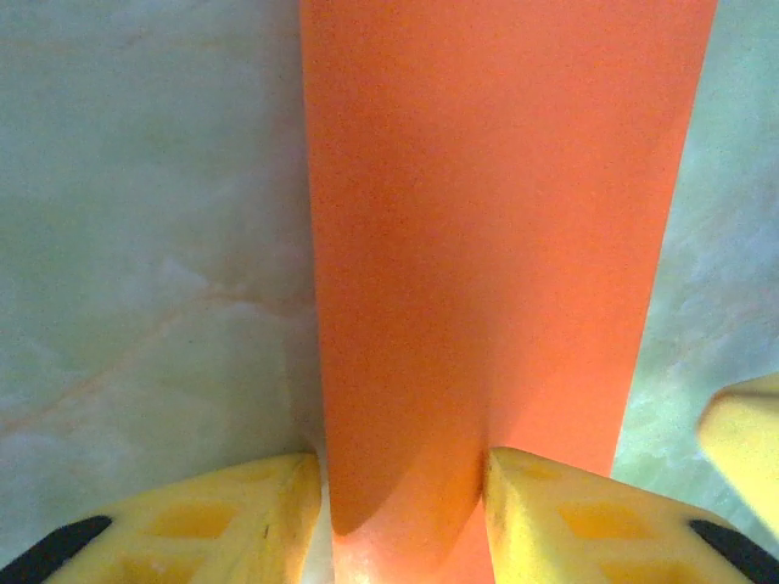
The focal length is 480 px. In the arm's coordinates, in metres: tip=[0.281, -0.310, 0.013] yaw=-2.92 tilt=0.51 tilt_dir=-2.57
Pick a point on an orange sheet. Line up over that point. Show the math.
Orange sheet: pixel (496, 140)
Going straight down, the gripper lands at: (395, 441)
Error right in the picture: about 0.019 m
Error up in the picture: about 0.057 m
Picture right, in the arm's axes = (cos(yaw), sin(yaw)) = (cos(-2.92), sin(-2.92)) = (-0.976, -0.220)
Picture up, in the arm's axes = (-sin(yaw), cos(yaw)) = (0.220, -0.976)
Move = error right * picture right + error up * picture up = 0.019 * (-0.976, -0.220) + 0.057 * (0.220, -0.976) = (-0.006, -0.060) m
Goal = tip + move = (0.281, -0.310) + (-0.006, -0.060) = (0.275, -0.370) m
Distance to move = sqrt((-0.006)^2 + (-0.060)^2) = 0.060 m
Already lined up (within 0.02 m)? 0.060 >= 0.02, so no
